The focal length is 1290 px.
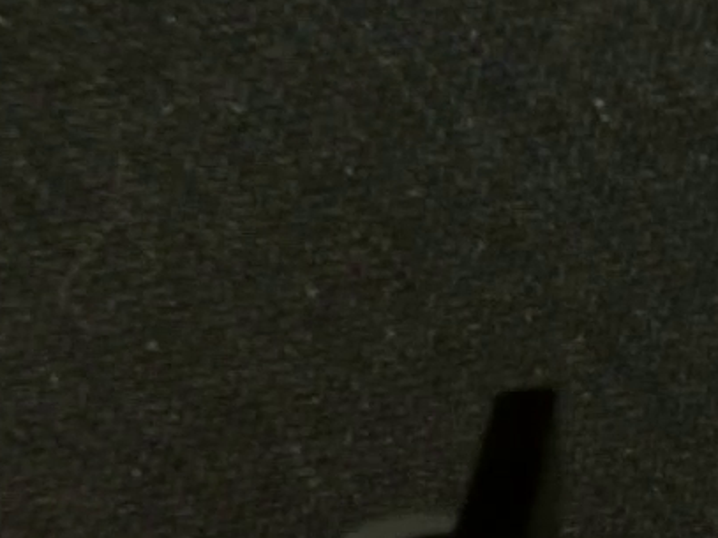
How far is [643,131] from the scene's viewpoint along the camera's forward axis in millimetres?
288

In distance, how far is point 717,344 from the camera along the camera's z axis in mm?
295

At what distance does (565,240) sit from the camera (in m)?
0.29

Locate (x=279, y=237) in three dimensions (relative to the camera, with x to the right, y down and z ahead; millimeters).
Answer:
(-17, -7, 302)

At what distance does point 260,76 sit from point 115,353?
0.07 metres

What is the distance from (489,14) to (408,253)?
5.6 cm

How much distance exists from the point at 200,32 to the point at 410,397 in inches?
3.65

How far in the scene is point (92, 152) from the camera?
30.2 centimetres

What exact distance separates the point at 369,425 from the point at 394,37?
89mm

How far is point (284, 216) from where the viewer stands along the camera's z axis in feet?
0.99

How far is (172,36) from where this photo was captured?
0.29 meters

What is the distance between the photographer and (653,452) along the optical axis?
30.2cm

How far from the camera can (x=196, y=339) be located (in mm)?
308

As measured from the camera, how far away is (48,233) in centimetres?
30.7

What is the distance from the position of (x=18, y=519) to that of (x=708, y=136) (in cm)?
18.0

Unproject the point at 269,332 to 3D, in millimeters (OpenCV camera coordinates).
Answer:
(-19, 15, 306)

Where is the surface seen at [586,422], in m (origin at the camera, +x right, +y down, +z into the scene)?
(0.053, 0.036, 0.302)

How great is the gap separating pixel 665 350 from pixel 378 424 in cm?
6.9
